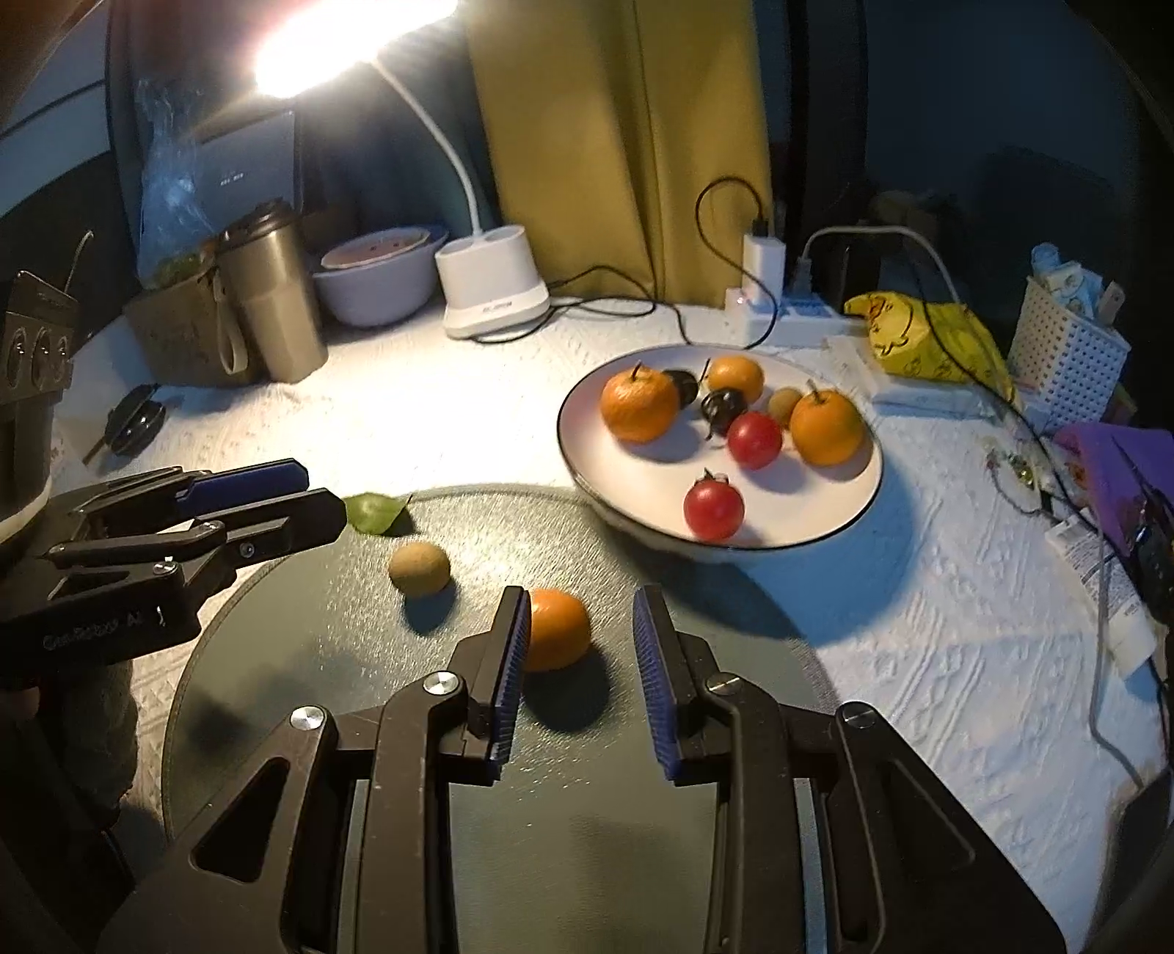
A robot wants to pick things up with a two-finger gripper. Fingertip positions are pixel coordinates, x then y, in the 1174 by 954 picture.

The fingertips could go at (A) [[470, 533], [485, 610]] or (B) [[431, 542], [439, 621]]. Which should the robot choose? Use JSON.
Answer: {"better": "B", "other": "misses"}

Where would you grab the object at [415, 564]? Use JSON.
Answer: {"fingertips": [[388, 628], [456, 534]]}

